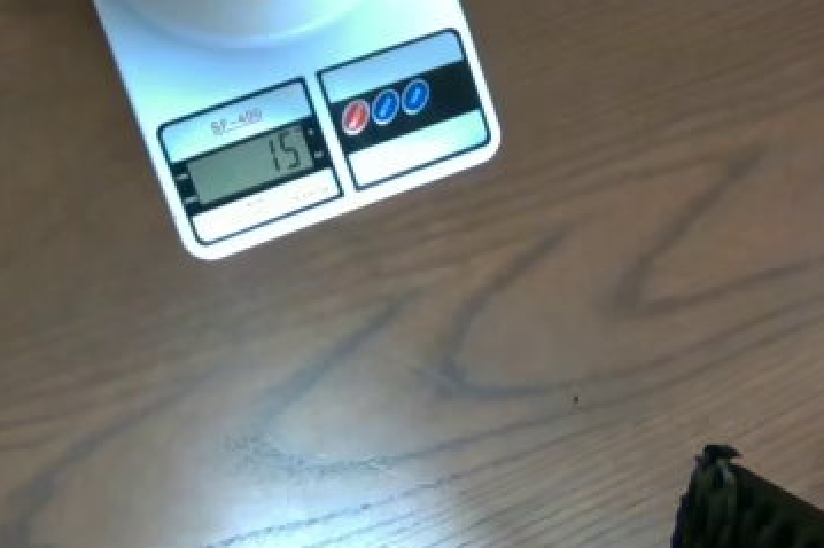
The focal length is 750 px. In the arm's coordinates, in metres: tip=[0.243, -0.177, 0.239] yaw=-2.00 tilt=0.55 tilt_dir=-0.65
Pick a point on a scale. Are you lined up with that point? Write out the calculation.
Scale: pixel (311, 102)
Spot straight below the gripper: (254, 354)
Gap right in the picture ≈ 0.022 m
Gap up in the picture ≈ 0.111 m
Picture right, in the arm's axes = (cos(yaw), sin(yaw)) = (cos(-2.00), sin(-2.00)) = (-0.416, -0.909)
Picture up, in the arm's axes = (-sin(yaw), cos(yaw)) = (0.909, -0.416)
Move = gap right × picture right + gap up × picture up = 0.022 × (-0.416, -0.909) + 0.111 × (0.909, -0.416) = (0.092, -0.066) m
New position = tip + move = (0.243, -0.177) + (0.092, -0.066) = (0.335, -0.243) m
Distance to move = √(0.092² + (-0.066)²) = 0.113 m
Lined up (within 0.02 m)? 0.113 ≥ 0.02, so no
